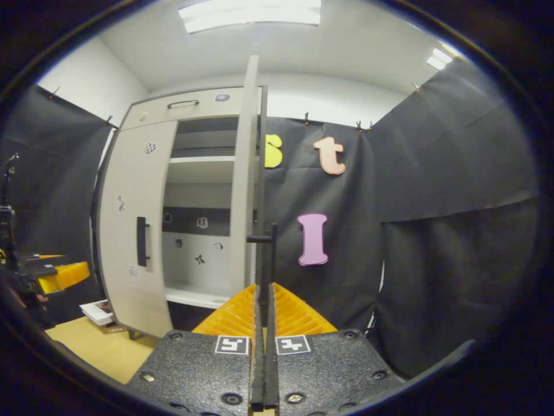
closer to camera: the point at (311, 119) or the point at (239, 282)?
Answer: The point at (239, 282).
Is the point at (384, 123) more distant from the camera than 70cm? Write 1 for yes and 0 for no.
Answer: 1
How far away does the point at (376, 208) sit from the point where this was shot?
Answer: 103.4cm.
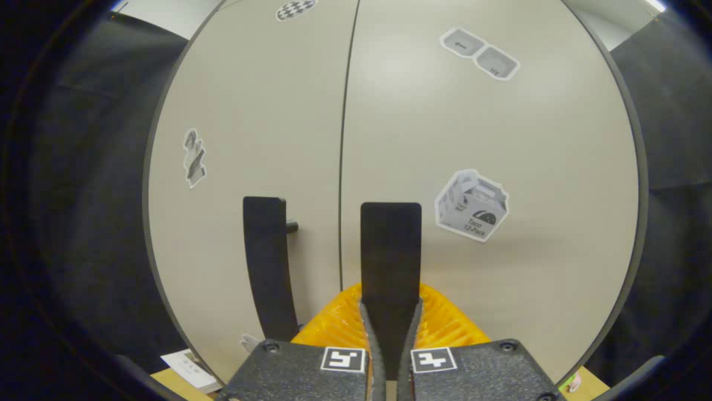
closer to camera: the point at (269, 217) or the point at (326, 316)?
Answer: The point at (326, 316).
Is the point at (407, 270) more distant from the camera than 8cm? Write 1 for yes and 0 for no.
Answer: 1
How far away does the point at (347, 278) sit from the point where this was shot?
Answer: 16.1cm.
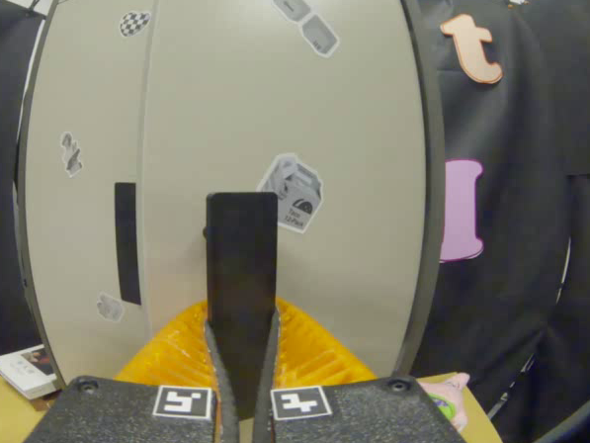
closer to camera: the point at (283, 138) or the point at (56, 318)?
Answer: The point at (283, 138).
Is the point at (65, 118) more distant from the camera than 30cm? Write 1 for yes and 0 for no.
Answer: 0
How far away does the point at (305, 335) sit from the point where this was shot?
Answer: 10.9cm.
